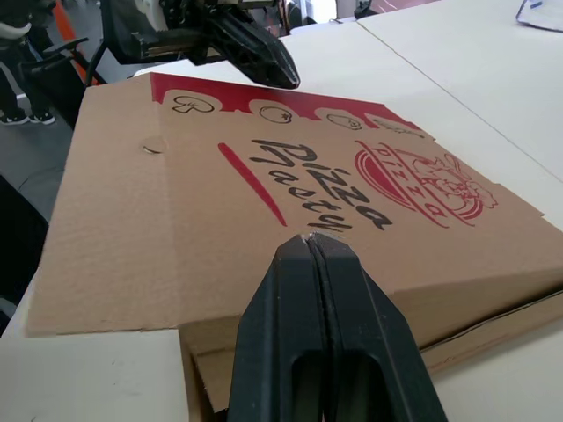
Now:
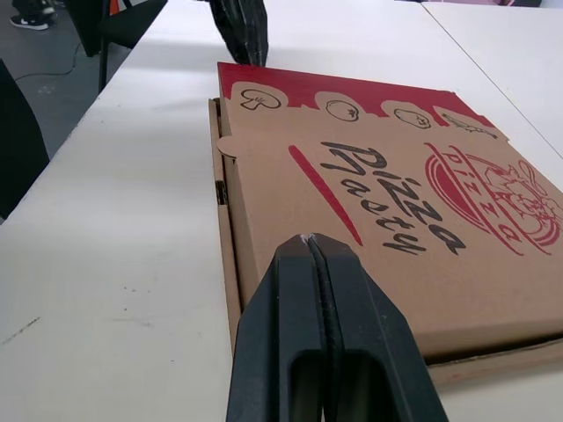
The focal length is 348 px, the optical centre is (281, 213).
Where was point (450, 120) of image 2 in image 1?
[380, 124]
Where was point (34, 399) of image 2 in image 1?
out of view
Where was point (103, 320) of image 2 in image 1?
[104, 378]
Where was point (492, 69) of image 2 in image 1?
[427, 64]
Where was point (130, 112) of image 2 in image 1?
hidden
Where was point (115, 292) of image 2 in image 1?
[112, 351]
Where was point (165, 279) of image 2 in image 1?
[154, 329]
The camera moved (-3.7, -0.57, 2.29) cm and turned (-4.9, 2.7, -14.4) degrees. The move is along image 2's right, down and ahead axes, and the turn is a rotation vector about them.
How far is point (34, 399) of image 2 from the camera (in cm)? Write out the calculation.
Match in image 1: out of view, so can't triangulate
Depth by eye ≈ 14.4 cm
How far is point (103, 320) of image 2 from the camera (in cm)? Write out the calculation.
Match in image 1: (104, 378)
Lens distortion: small
Corrected for the turn = (104, 378) rotated by (4.9, -2.7, 14.4) degrees = (57, 297)
Parallax in x = 57 − 103 = -46 px
Pixels from centre = 57 − 281 = -224 px
Depth = (focal length × move right − pixels from centre × move ahead) ÷ parallax = (348 × (-3.7) − (-224) × 2.29) ÷ (-46) = (-1287.6 − (-512.96)) ÷ (-46) = -774.64 ÷ (-46) = 16.8 cm
